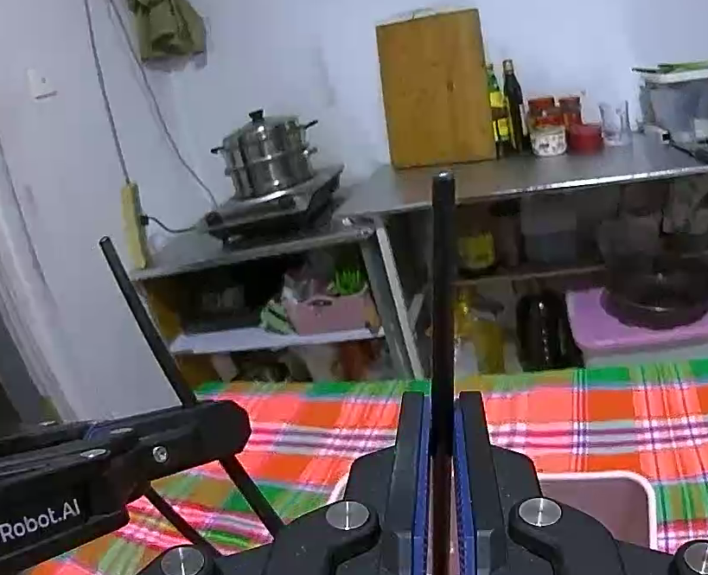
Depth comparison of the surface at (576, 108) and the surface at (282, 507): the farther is the surface at (576, 108).
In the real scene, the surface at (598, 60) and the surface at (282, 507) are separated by 1.42 m, point to point.
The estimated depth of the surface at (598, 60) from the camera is 1.30 m.
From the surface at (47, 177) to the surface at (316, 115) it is 0.84 m.
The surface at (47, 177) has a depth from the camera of 1.17 m.
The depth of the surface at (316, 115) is 1.60 m.
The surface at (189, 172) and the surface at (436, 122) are 0.83 m apart.
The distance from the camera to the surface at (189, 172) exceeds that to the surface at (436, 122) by 0.25 m.
